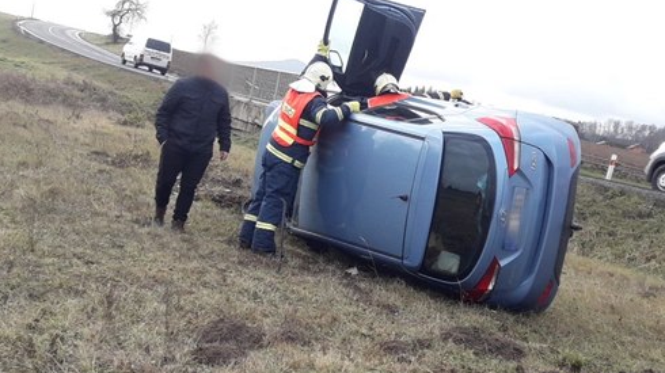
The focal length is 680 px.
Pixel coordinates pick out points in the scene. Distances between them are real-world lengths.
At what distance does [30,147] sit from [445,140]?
6.32m

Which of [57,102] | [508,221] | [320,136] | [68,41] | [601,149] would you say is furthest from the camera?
[68,41]

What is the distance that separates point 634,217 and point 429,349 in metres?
10.3

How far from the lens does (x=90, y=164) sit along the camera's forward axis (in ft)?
28.7

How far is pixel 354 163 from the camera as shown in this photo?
5.32 meters

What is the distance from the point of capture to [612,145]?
35.8 m

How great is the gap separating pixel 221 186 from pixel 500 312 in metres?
4.80

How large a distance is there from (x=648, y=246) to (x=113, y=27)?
57.2m

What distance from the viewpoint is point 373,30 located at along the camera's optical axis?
6467 mm

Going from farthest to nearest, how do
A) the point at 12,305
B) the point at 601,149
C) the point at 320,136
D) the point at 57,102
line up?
the point at 601,149
the point at 57,102
the point at 320,136
the point at 12,305

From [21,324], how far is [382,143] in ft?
9.48

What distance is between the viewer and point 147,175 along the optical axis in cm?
868

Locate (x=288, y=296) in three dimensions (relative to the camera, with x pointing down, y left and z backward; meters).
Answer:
(0.71, 0.29, -4.43)

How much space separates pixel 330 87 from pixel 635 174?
21003 mm

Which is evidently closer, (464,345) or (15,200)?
(464,345)

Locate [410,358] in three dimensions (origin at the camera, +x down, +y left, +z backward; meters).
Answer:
(0.89, -0.40, -3.51)

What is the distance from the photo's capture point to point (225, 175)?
32.4 feet

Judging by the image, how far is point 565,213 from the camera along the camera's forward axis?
191 inches

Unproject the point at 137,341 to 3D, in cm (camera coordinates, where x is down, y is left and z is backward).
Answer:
(73, 91, -321)

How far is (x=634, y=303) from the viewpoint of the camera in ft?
22.3

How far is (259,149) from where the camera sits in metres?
6.37

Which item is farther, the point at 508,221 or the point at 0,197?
the point at 0,197

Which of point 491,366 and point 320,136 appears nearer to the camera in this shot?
point 491,366
